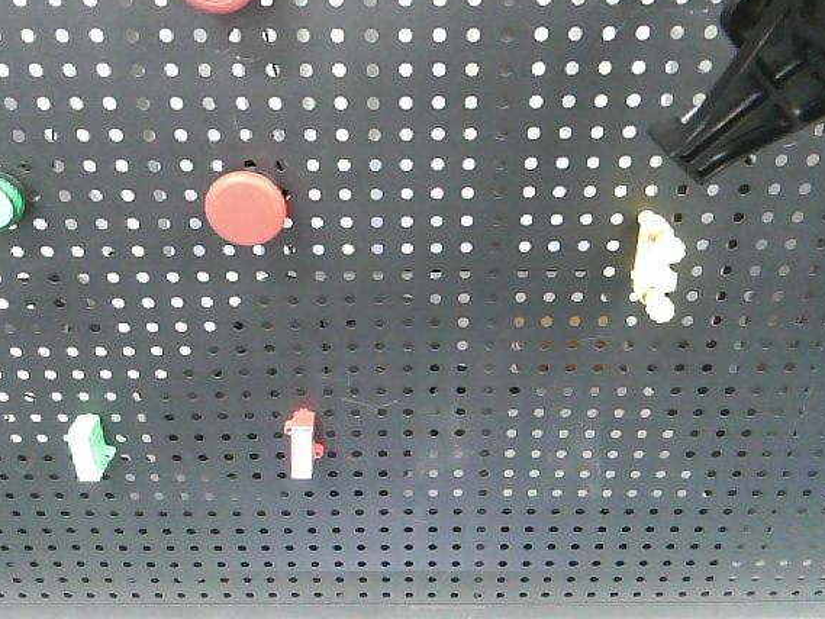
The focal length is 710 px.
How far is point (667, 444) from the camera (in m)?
0.442
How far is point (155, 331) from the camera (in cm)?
40.2
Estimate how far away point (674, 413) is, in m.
0.433
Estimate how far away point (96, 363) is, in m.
0.413
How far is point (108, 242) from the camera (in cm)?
37.9
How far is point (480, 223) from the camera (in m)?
0.376
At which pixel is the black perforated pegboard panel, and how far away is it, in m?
(360, 283), 0.392 m
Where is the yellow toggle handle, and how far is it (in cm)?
(661, 247), 34.4 cm
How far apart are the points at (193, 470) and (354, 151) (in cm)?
23.4
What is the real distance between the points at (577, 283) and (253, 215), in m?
0.178
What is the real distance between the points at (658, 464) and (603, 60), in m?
0.256
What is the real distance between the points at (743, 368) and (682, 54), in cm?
19.0
